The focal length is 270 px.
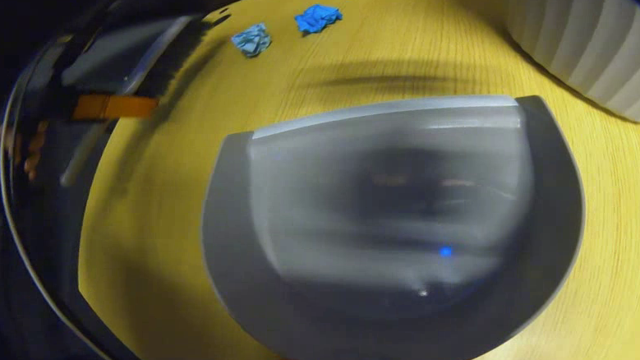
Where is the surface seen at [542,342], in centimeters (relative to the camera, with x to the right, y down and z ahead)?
(11.3, 8.9, 7.2)

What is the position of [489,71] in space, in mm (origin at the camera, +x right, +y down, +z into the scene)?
(113, -95, 146)

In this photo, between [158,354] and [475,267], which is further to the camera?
[158,354]

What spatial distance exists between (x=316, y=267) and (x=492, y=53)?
21.8cm

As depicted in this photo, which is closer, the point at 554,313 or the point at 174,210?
the point at 554,313

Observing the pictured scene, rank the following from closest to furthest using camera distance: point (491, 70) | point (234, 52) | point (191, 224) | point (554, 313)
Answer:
point (554, 313) < point (491, 70) < point (191, 224) < point (234, 52)

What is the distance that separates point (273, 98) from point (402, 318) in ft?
0.677

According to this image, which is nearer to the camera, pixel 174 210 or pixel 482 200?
pixel 482 200

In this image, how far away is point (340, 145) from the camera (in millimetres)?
160

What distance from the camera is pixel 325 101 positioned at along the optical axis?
0.619 feet

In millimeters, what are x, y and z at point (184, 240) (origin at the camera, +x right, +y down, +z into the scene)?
(-120, 53, 202)

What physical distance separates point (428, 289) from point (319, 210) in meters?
0.081

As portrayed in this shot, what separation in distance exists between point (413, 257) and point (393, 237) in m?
0.017

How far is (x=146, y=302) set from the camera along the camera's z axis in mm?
208

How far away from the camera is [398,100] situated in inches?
5.99

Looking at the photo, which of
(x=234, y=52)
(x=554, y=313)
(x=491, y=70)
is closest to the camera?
(x=554, y=313)

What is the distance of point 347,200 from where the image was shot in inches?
5.91

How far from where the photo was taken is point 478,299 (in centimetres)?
9.9

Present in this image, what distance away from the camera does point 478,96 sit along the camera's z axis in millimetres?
135

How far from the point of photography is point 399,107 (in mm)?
151

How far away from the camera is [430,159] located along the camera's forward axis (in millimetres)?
137

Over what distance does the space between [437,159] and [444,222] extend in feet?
0.132

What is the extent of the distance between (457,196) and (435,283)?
0.054m
